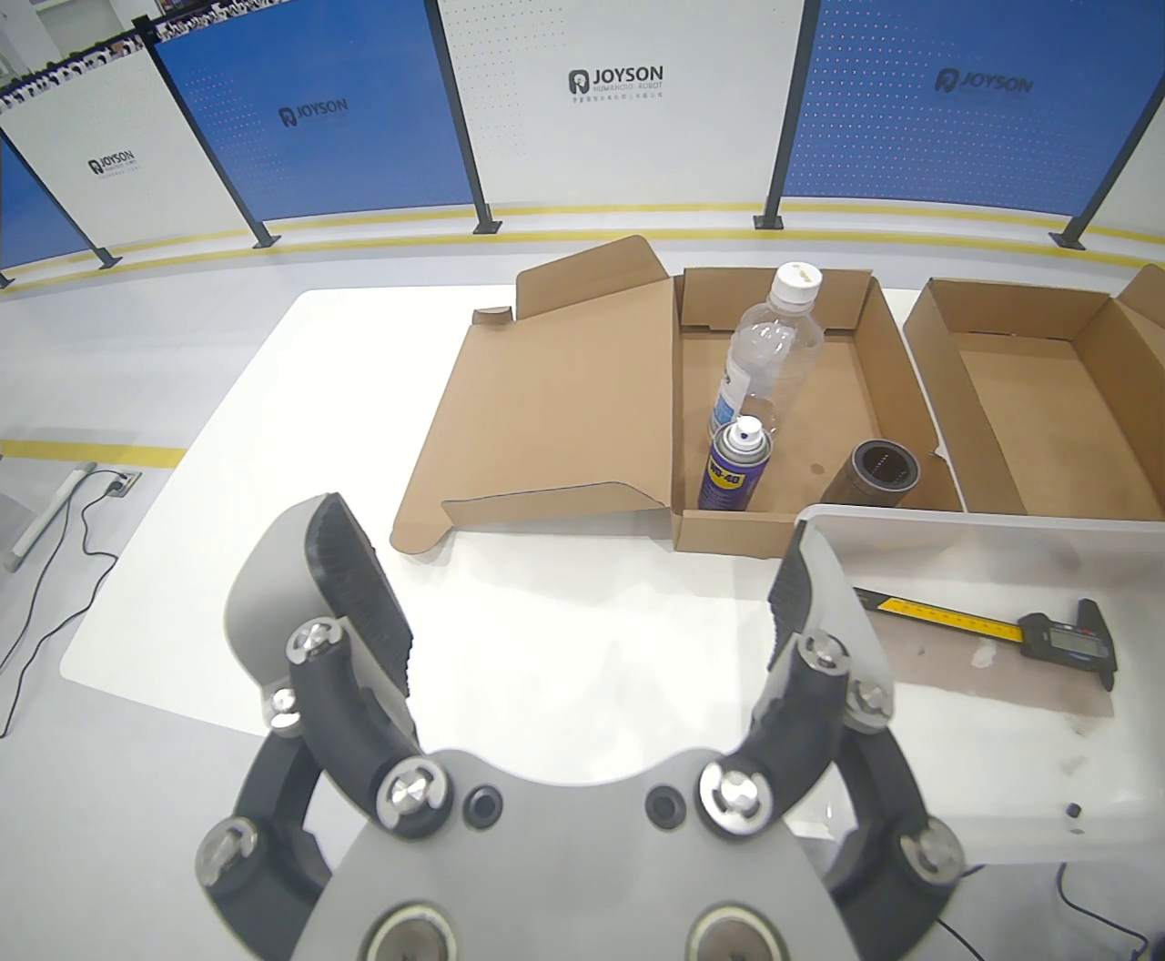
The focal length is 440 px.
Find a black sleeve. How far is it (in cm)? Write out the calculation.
Location: (878, 472)
Opposite edges: (845, 462), (901, 501)
Size in the image = sqrt((901 - 845)^2 + (501 - 462)^2) = 68 px
Actual size: about 4.9 cm
Distance from the camera = focal length * actual size / size in the image = 440 * 4.9 / 68 = 31.7 cm
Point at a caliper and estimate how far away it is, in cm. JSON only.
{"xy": [984, 622], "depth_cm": 31.9}
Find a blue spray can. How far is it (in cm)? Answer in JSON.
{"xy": [735, 469], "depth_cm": 32.8}
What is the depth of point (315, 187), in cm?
231.9
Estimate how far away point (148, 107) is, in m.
2.00
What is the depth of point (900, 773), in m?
0.07
